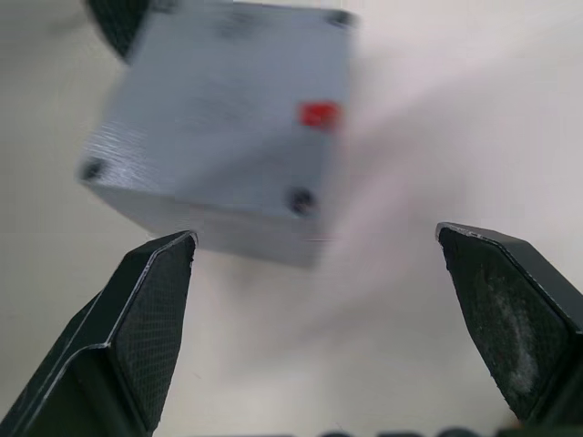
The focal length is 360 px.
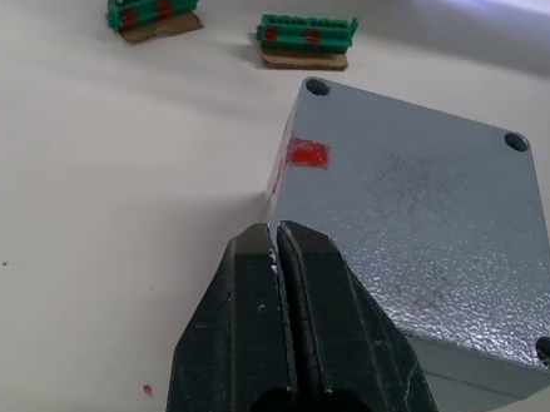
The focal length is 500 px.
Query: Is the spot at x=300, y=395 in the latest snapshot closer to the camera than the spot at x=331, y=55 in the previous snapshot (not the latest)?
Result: yes
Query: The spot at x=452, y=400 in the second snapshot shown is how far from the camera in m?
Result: 0.130 metres
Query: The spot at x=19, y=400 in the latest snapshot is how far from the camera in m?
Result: 0.122 metres
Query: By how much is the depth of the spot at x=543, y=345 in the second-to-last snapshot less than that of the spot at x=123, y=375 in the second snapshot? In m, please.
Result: 0.069 metres
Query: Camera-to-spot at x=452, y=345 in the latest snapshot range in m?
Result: 0.108 metres
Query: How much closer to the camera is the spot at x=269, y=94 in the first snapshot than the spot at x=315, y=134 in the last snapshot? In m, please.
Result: 0.022 metres
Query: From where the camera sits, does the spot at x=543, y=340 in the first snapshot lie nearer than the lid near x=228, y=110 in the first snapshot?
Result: yes
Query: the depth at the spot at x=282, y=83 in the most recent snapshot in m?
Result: 0.225 metres
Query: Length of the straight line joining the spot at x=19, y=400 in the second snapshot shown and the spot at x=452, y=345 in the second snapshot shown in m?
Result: 0.107 metres
